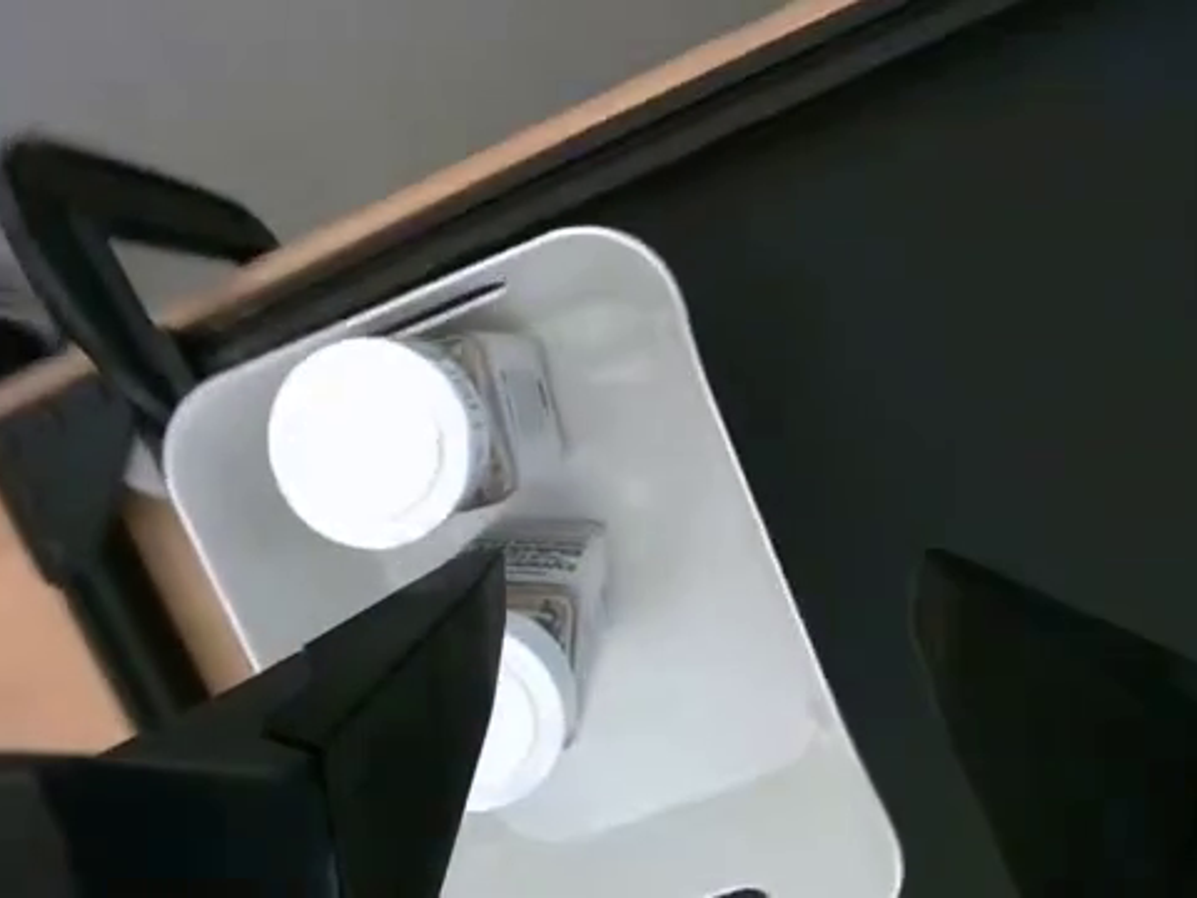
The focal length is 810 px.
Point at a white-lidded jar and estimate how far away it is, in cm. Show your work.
Pixel: (412, 427)
Edges: (387, 341), (436, 524)
Span in the image = √((436 - 387)² + (524 - 341)²) = 189 px
Real span ≈ 3.8 cm
Depth = focal length · real span / span in the image = 810 · 3.8 / 189 = 16.3 cm
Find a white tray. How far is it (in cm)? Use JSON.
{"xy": [701, 789], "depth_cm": 28.6}
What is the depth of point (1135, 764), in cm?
6.5
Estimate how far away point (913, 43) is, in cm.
23.6
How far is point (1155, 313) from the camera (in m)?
0.256
